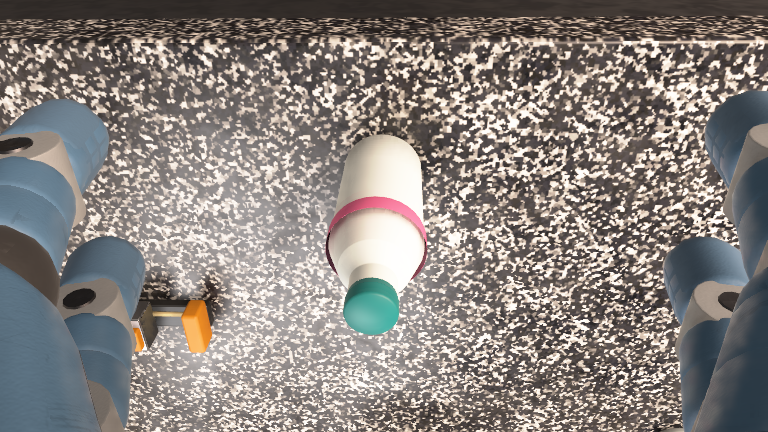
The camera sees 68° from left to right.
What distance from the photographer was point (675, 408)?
1.902 feet

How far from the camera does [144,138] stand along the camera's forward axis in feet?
1.45

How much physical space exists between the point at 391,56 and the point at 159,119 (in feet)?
0.60

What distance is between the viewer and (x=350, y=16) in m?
0.68

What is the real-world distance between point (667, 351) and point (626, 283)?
0.10 metres

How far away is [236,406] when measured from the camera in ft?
1.98

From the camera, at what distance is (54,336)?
0.212 ft

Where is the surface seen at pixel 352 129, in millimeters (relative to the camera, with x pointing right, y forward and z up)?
(-24, 431, 66)

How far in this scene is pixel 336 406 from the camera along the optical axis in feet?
1.96

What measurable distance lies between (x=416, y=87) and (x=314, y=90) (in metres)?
0.07

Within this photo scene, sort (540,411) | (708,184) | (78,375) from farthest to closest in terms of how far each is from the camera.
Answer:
(540,411) > (708,184) > (78,375)

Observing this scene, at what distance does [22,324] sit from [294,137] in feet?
1.25

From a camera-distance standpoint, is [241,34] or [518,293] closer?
[241,34]

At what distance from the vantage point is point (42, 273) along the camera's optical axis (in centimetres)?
8.0

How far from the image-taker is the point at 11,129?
0.11 meters

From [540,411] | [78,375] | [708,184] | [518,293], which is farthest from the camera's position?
[540,411]

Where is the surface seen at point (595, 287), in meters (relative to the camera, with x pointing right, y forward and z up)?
(0.187, 0.502, -0.063)

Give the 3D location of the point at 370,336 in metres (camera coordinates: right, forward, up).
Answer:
(-0.013, 0.542, -0.115)

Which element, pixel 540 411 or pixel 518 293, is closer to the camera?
pixel 518 293

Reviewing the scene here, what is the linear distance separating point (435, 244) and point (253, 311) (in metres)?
0.18

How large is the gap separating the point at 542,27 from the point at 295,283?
29.6cm

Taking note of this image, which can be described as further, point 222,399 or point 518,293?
point 222,399

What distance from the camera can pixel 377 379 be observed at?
573 millimetres
